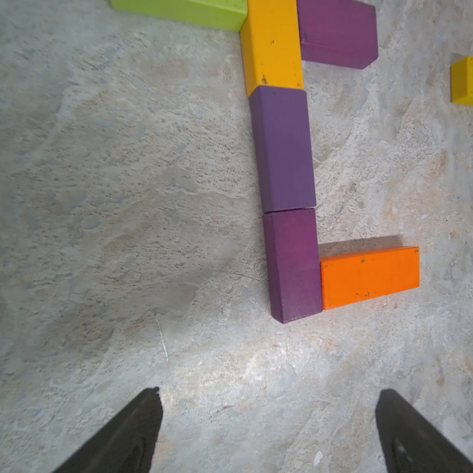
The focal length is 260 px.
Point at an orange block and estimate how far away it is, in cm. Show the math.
Pixel: (358, 276)
Edge pixels: (367, 251), (374, 297)
Size in the image = √((374 - 367)² + (297 - 251)²) = 47 px
True size ≈ 2.9 cm
Depth = focal length × true size / size in the image = 260 × 2.9 / 47 = 16.0 cm
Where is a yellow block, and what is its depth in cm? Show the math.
Pixel: (269, 32)
Edge pixels: (242, 48), (300, 43)
Size in the image = √((300 - 242)² + (48 - 43)²) = 58 px
True size ≈ 3.1 cm
Depth = focal length × true size / size in the image = 260 × 3.1 / 58 = 13.9 cm
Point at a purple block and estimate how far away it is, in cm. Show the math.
Pixel: (295, 294)
Edge pixels: (288, 210), (297, 318)
Size in the image = √((297 - 288)² + (318 - 210)²) = 108 px
True size ≈ 5.6 cm
Depth = focal length × true size / size in the image = 260 × 5.6 / 108 = 13.5 cm
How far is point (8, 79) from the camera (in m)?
0.102
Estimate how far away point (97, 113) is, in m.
0.115
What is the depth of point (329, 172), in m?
0.169
